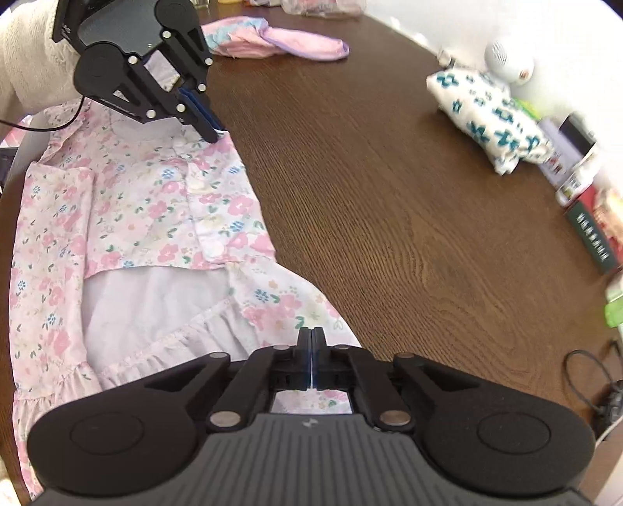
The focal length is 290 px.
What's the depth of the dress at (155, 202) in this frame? 8 inches
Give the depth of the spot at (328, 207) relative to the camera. 9 inches
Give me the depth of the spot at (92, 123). 10 inches
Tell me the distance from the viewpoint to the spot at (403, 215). 9 inches
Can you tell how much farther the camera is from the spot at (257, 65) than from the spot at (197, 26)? 6 inches
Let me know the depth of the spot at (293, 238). 9 inches
